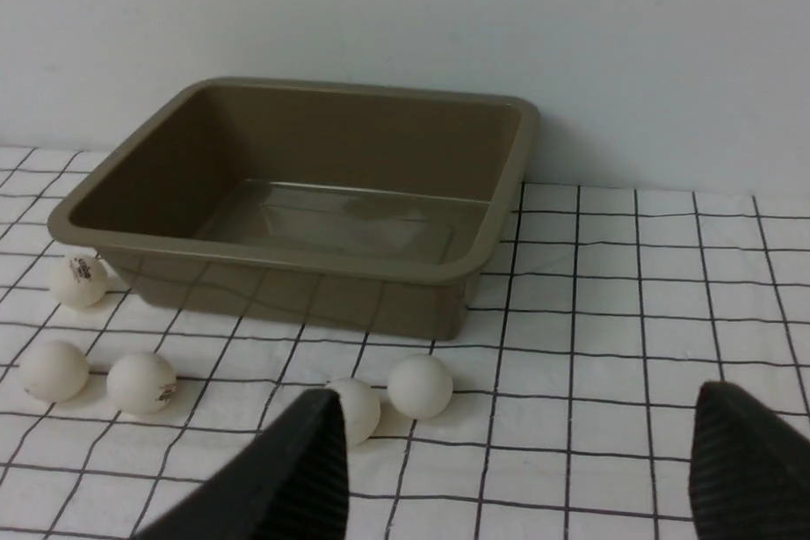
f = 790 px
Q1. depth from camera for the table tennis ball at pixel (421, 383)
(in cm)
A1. 48.0

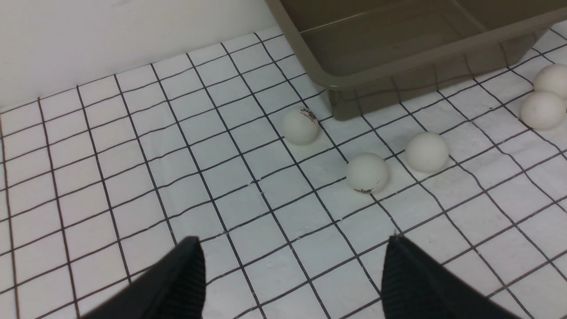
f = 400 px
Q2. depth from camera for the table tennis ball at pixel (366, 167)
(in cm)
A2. 37.9

